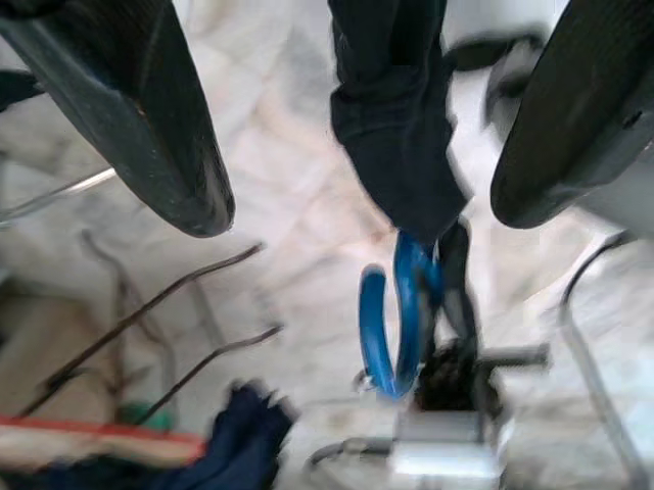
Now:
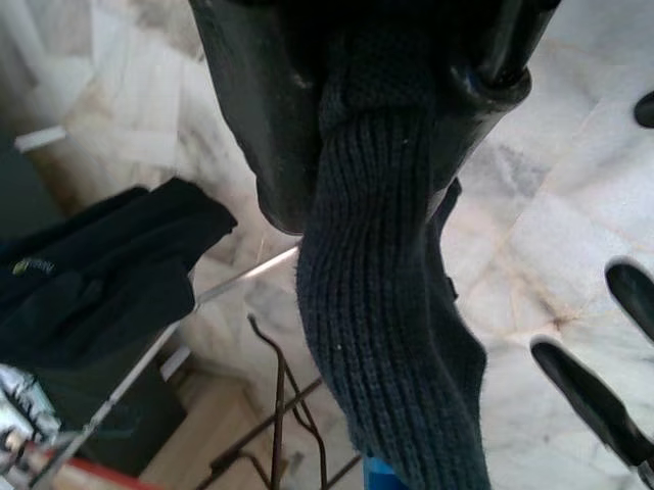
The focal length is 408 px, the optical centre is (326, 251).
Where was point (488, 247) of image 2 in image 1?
[325, 167]
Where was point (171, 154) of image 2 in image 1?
out of view
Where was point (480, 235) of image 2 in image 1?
[318, 155]
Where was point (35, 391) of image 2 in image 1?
out of view
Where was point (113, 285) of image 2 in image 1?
out of view
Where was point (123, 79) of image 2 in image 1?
out of view
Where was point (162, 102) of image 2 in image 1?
out of view
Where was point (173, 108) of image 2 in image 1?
out of view
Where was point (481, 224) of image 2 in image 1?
[320, 144]
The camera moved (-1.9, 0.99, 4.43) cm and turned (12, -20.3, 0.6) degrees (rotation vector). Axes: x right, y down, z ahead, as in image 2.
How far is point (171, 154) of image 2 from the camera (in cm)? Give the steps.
Match in image 1: out of view, so can't triangulate
Depth by eye ≈ 117.6 cm
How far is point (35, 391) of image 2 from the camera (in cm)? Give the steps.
Match in image 1: out of view, so can't triangulate
Depth by eye ≈ 107.7 cm
